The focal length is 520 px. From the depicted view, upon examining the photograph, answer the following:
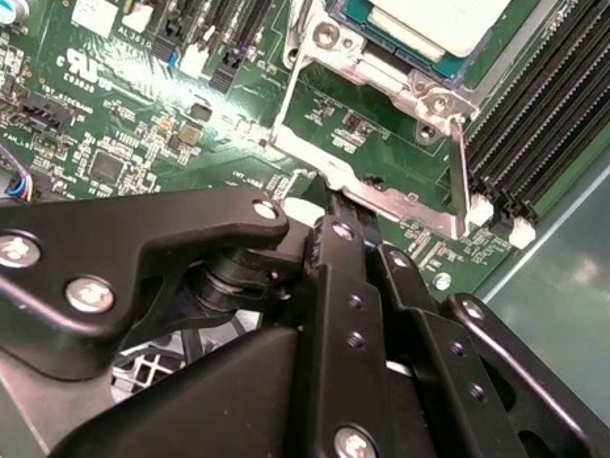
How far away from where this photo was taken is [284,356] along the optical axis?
8.2cm

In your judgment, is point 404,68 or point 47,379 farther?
point 404,68

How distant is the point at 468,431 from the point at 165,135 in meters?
0.16

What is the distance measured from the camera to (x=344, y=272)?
0.339 ft

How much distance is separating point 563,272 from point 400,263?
95mm

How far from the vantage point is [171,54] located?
165mm

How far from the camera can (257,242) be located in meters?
0.11

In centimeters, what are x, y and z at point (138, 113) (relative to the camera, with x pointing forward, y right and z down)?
(19.2, -6.2, -4.3)

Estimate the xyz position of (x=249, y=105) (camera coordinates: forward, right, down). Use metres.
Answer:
(0.190, -0.020, -0.045)

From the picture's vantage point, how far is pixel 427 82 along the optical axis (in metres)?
0.18

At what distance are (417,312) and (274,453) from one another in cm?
4.8

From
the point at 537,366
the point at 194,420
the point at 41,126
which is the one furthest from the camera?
the point at 41,126

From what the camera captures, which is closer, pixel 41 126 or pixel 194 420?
pixel 194 420

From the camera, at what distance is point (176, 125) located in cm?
19.5

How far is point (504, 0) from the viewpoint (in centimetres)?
16.3

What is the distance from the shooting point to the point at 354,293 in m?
0.10

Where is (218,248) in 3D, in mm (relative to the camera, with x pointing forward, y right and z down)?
(104, -17, 4)

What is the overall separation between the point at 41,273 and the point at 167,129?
0.444ft

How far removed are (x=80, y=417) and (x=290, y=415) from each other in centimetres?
2.7

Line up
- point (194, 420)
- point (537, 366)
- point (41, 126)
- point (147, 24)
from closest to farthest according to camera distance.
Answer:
point (194, 420), point (537, 366), point (147, 24), point (41, 126)

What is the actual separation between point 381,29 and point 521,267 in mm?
113

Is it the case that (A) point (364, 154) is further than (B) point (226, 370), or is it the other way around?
(A) point (364, 154)

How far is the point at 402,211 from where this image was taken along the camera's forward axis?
157 mm
